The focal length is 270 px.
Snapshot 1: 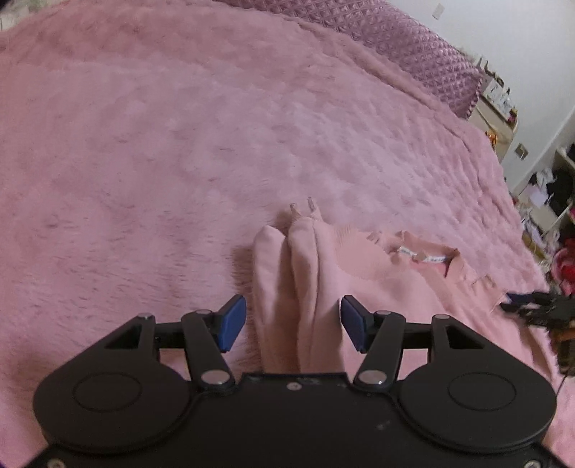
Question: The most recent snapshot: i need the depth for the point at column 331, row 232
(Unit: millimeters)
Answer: ~228 mm

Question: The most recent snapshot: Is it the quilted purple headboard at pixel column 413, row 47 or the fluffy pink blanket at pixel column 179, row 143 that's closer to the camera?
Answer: the fluffy pink blanket

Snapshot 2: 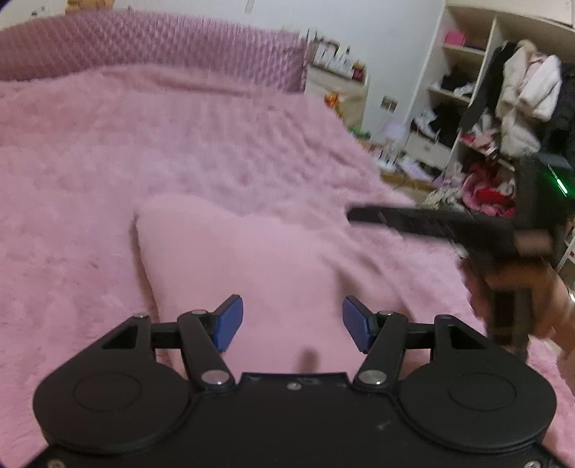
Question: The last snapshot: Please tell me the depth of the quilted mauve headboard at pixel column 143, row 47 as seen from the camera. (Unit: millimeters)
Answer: ~849 mm

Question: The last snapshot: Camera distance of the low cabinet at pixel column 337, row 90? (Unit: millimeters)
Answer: ~1388 mm

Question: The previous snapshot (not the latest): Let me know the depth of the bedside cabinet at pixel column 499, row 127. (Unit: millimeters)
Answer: ~1190 mm

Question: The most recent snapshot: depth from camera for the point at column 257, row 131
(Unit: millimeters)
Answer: ~849 mm

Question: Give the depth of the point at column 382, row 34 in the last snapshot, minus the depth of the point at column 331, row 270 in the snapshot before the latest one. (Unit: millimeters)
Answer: 1333 mm

